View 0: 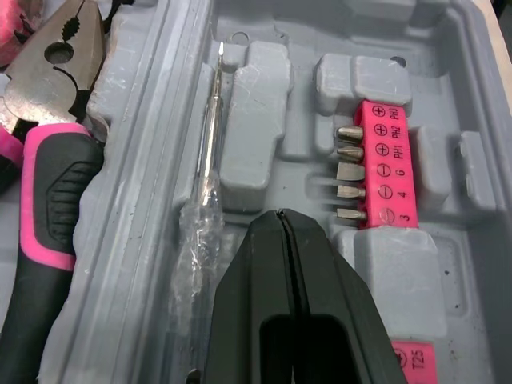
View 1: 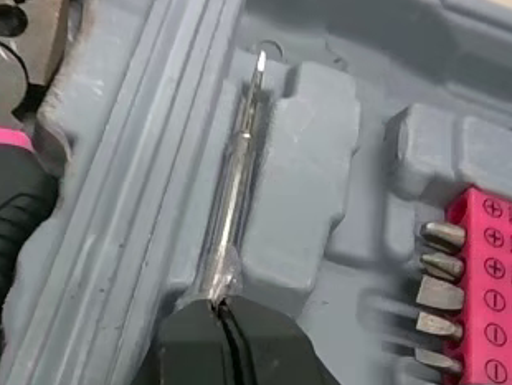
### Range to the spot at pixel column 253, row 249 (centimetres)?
12.5 centimetres

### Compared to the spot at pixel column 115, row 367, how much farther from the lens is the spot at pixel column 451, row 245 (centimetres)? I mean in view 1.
4.1 centimetres

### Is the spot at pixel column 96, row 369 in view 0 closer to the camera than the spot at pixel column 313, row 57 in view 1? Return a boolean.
true

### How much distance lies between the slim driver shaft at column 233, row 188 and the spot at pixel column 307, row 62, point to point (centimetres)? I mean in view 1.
4.4 centimetres

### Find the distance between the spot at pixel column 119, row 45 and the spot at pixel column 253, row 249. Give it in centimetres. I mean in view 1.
5.6 centimetres

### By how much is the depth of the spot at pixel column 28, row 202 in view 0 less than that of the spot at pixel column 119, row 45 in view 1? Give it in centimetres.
6.0 centimetres

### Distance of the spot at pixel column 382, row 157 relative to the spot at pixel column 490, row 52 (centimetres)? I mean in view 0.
7.3 centimetres

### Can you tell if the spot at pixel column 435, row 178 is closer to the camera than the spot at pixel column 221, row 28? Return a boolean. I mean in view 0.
true

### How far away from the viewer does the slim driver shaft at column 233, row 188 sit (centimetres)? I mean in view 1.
13.1 centimetres

